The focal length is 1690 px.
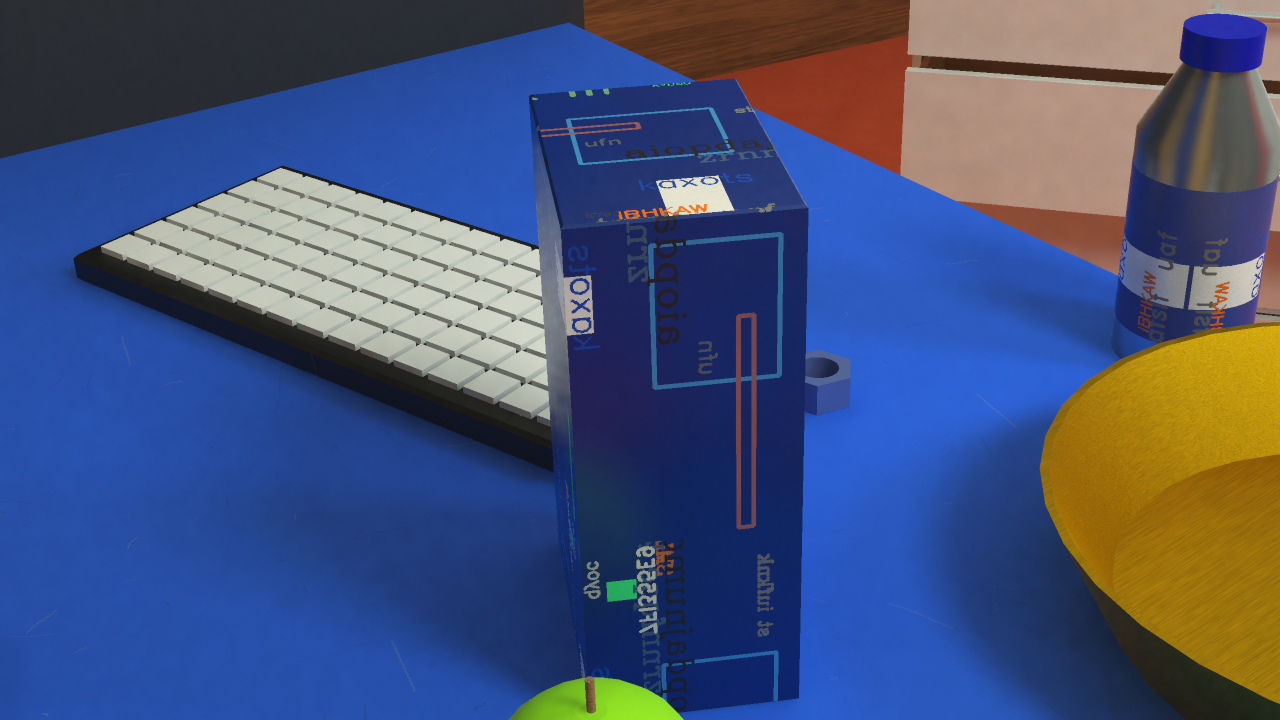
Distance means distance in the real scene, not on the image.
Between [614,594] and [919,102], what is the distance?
150.2 cm

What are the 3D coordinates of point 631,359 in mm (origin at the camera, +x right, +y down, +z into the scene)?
(-2, 0, 453)

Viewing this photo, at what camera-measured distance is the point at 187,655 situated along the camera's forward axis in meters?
0.548

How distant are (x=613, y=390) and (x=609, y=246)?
0.043m

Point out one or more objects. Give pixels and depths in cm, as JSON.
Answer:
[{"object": "keyboard", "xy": [355, 299], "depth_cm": 72.8}, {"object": "bottle", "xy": [1200, 191], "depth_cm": 64.1}]

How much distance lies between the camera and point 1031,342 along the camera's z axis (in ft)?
2.334

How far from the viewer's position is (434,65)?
1.039 m

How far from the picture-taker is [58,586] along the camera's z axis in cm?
58.2

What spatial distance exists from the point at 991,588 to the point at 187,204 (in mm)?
486

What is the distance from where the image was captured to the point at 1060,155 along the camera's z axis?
1.892 m

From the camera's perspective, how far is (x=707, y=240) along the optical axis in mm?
439

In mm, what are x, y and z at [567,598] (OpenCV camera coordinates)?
(-24, 80, 568)

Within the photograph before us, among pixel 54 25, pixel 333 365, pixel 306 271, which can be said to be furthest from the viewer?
pixel 54 25

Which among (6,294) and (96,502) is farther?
(6,294)

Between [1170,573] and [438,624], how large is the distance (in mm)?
244

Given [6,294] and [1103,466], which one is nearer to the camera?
[1103,466]

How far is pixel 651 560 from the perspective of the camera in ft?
1.594

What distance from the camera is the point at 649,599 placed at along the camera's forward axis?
493 mm
